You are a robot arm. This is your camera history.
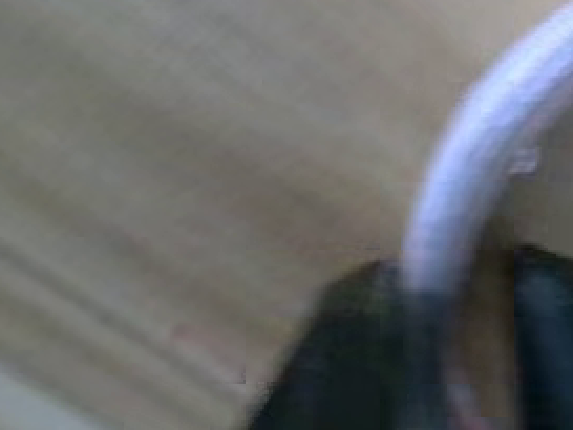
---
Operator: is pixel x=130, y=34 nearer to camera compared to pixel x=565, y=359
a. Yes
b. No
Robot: b
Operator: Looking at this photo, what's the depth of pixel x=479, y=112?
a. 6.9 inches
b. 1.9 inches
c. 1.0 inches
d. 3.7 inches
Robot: d
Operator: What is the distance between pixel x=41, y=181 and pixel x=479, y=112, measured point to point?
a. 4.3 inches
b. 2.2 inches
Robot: b
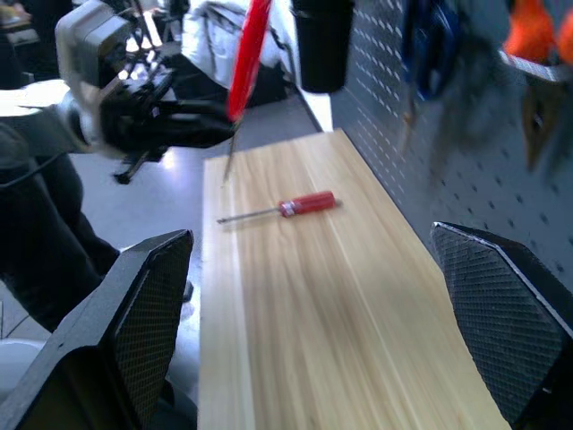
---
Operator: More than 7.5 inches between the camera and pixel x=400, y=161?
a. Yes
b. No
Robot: a
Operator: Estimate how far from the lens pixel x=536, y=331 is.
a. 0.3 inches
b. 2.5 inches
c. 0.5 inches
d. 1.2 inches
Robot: b
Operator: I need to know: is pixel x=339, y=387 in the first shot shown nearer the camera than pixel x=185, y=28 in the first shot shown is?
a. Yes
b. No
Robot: a
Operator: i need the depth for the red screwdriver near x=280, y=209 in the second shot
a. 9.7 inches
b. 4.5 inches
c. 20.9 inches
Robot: c
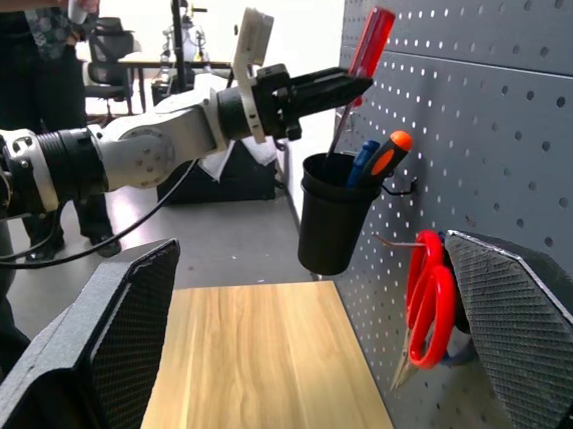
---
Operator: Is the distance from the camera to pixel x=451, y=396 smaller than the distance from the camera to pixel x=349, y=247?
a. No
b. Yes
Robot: b
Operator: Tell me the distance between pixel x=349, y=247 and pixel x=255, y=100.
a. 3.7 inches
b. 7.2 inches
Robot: b
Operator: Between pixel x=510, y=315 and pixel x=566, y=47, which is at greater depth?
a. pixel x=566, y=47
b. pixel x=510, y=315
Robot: a
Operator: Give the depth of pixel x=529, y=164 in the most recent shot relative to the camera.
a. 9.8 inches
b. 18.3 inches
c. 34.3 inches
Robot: a
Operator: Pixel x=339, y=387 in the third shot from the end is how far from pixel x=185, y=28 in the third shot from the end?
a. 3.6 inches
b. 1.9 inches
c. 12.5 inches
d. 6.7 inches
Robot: b
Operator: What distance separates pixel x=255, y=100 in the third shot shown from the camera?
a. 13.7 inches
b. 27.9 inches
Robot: a
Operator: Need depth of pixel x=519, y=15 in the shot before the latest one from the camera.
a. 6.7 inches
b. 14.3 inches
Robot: a
